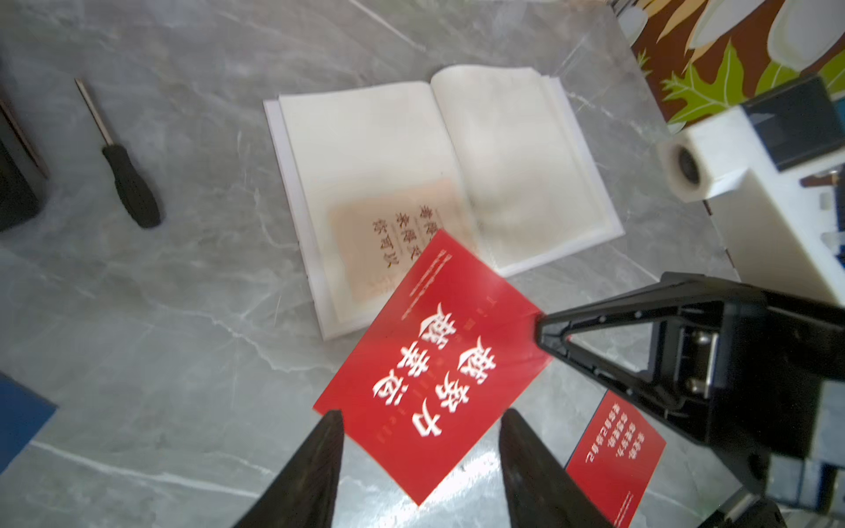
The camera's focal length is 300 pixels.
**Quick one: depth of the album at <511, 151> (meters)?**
It's 0.391 m away.

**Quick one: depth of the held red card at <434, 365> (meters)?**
It's 0.181 m away.

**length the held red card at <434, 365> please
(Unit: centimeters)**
Estimated 13.5 cm.

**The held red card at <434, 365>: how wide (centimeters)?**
Close to 9.2 cm.

